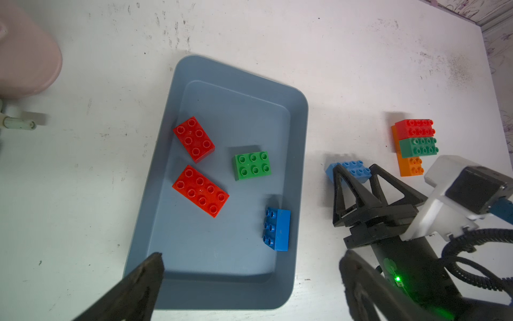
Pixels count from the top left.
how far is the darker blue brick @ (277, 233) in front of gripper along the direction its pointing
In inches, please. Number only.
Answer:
4.0
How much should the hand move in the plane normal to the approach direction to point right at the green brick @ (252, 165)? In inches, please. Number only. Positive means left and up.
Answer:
(0.1, -1.2)
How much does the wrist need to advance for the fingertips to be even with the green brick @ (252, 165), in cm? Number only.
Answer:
15.3
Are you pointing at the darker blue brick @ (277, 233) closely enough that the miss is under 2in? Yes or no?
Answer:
No
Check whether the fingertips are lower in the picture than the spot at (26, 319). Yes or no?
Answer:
No
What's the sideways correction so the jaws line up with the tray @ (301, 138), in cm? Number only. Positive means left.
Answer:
-7.2
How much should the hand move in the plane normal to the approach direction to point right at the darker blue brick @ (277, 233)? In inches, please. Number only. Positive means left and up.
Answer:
(-1.2, -3.8)
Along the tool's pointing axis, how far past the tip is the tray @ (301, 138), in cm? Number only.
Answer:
19.2
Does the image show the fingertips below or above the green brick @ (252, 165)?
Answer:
Below
